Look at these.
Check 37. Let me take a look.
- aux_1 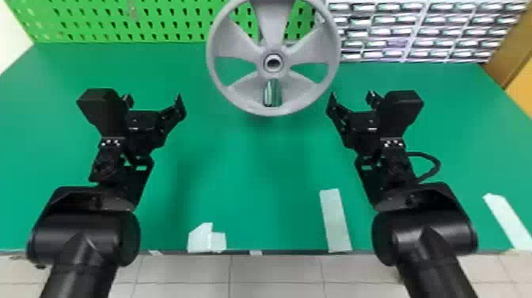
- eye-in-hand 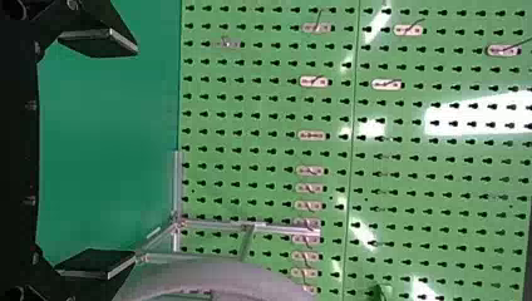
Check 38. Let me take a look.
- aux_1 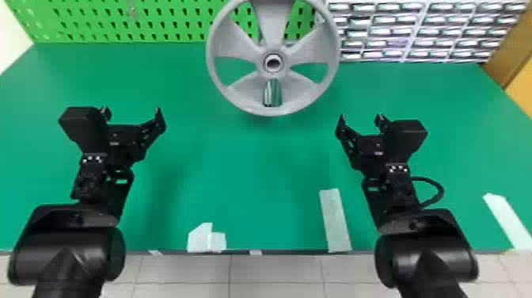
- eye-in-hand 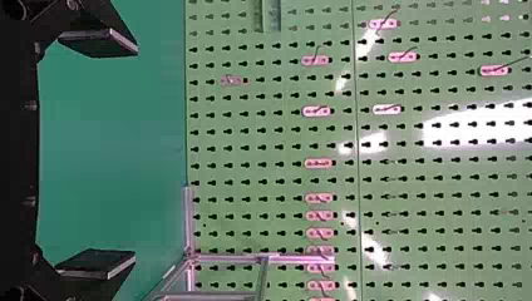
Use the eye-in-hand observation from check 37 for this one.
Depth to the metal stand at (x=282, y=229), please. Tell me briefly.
Somewhere near 757 mm.
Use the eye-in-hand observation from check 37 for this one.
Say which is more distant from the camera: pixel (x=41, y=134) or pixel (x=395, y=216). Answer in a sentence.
The more distant is pixel (x=395, y=216).
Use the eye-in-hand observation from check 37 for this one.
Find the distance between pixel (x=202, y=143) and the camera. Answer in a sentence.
The depth is 777 mm.
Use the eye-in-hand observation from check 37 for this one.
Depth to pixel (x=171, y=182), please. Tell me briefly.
Close to 760 mm.
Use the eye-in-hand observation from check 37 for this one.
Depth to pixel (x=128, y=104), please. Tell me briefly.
Maybe 535 mm.
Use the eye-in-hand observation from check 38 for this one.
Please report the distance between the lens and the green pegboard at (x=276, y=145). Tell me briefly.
About 782 mm.
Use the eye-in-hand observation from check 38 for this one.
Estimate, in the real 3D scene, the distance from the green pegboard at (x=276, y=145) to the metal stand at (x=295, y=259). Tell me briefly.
roughly 325 mm
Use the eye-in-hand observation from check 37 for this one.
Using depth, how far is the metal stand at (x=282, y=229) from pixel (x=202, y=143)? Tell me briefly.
Just about 334 mm.
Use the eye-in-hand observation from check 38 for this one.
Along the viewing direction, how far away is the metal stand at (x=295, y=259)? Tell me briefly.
Depth: 753 mm.
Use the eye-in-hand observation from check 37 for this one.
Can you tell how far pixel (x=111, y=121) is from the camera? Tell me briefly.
481 mm or so.
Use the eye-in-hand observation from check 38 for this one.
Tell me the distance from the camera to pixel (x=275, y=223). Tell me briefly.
Looks like 779 mm.
